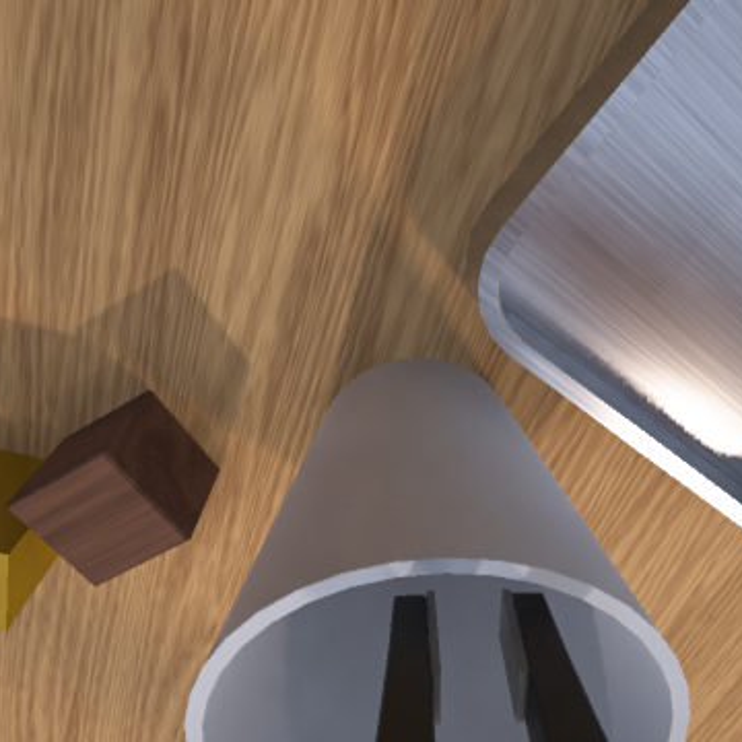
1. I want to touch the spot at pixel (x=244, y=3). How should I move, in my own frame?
left 4.7 cm, up 9.9 cm and forward 9.0 cm
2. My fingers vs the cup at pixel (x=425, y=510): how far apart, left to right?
left 0.7 cm
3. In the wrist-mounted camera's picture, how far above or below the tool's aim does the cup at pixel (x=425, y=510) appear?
up 1.4 cm
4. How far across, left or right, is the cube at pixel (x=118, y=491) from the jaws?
left 8.6 cm
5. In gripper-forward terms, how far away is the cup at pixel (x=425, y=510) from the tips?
0.9 cm
